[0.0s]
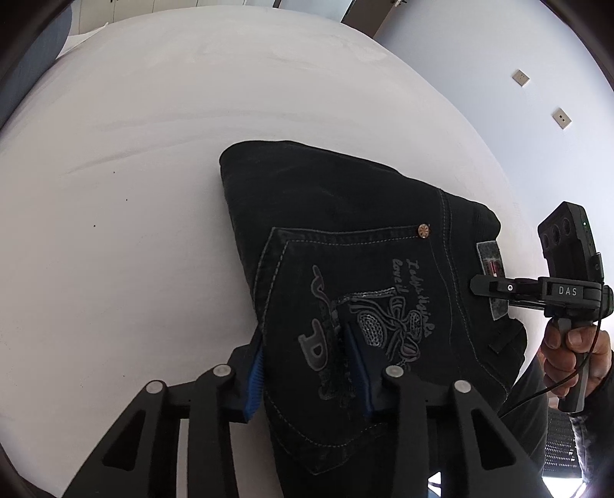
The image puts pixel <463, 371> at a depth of 14.0 centimeters.
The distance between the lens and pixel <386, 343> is 12.3 centimeters.
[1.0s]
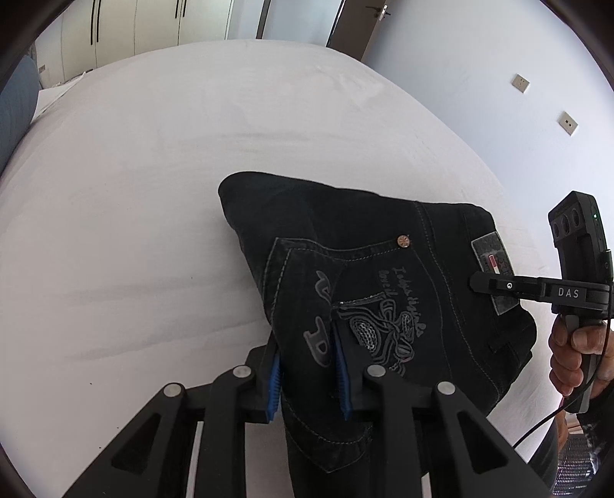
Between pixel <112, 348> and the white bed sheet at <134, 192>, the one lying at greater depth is the white bed sheet at <134, 192>.
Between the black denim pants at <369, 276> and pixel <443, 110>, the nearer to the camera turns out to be the black denim pants at <369, 276>.
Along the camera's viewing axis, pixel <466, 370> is 14.9 centimeters out.
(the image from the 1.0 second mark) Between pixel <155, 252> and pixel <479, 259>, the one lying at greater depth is pixel <479, 259>.
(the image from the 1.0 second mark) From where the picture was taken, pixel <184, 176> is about 18.6 centimeters away.
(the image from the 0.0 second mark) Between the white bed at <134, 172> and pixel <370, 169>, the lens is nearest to the white bed at <134, 172>.
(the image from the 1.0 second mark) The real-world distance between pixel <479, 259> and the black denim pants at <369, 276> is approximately 13.5 centimeters.
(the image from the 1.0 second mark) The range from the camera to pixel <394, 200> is 20.3 centimeters.
